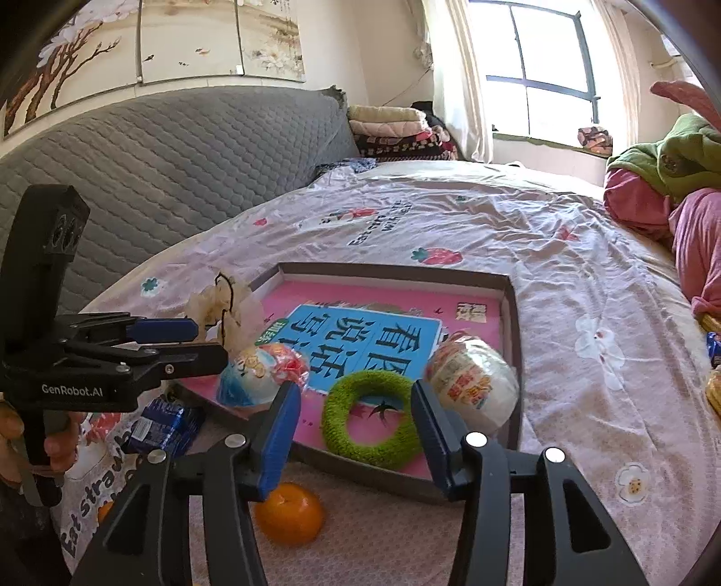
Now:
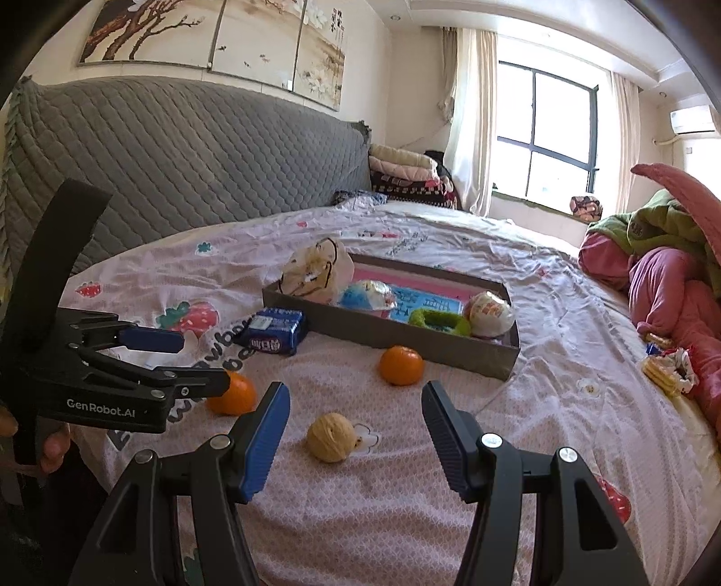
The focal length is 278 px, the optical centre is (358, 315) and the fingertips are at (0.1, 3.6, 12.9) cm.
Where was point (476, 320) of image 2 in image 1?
[444, 400]
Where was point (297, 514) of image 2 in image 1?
out of view
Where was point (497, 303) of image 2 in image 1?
[480, 375]
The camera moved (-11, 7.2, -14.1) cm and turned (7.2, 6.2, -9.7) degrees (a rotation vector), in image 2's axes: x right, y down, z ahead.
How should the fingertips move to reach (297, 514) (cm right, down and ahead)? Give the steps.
In image 1: out of view, so can't triangulate
Depth ≈ 12.3 cm
Right of the camera ≈ -3.4 cm
Down from the camera ≈ 11.1 cm
From the fingertips = (right, down, depth) − fingertips = (-3.4, 11.1, 12.3) − (0.1, 3.6, 12.9) = (-3.5, 7.5, -0.6) cm
If I closed now, would that point be between the fingertips? no
